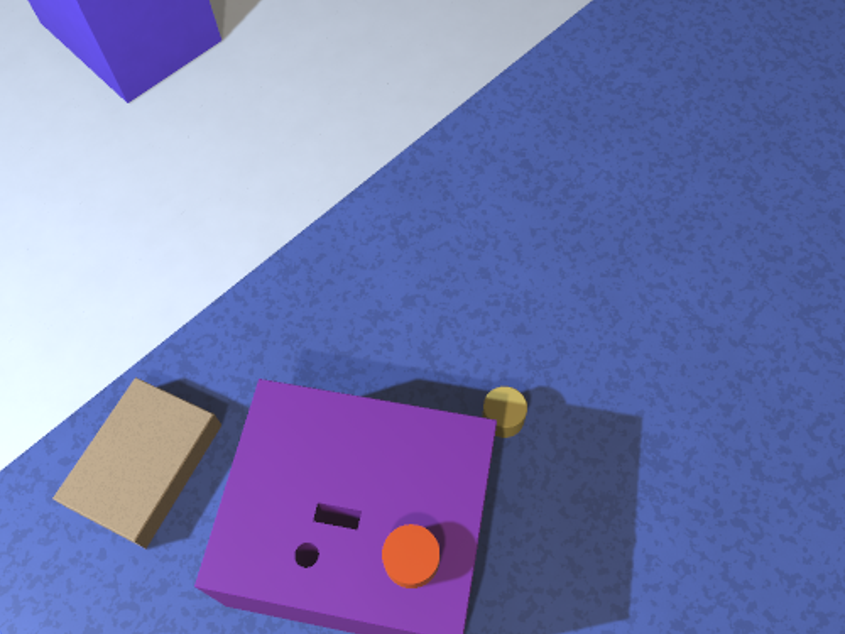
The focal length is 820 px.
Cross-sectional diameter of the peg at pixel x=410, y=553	2.9 cm
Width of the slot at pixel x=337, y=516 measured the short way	1.0 cm
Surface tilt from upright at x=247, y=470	90°
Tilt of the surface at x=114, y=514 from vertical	90°
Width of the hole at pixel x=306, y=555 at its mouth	1.3 cm
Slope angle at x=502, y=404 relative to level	0°
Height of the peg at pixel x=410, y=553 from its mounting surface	1.4 cm
